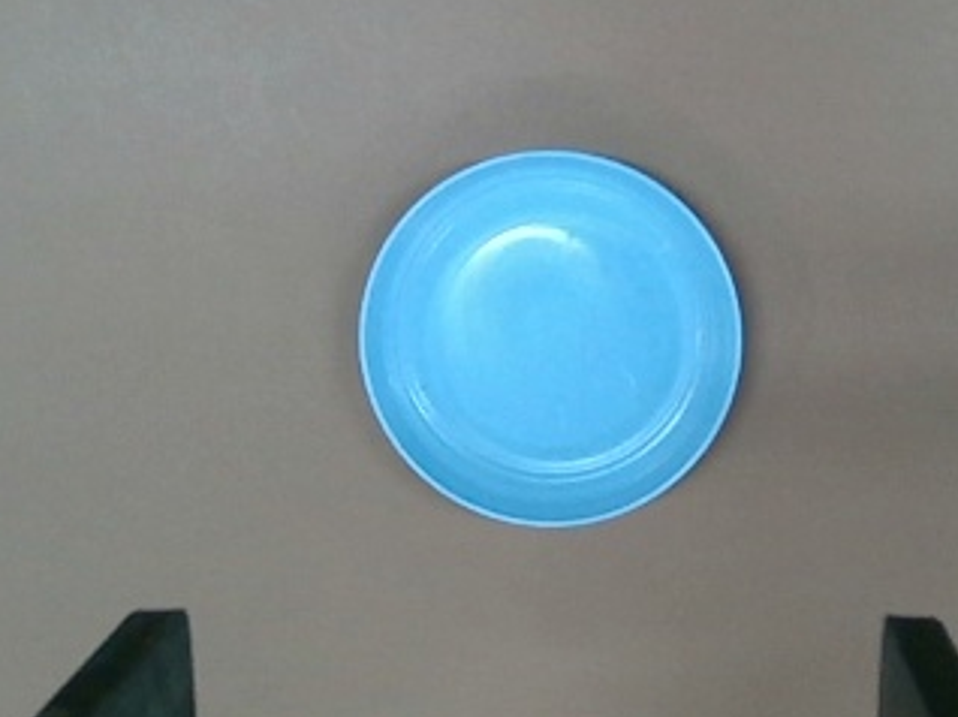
The breadth of the blue plate is about 20.0 centimeters.
From the lens, the blue plate is about 62.9 centimeters away.
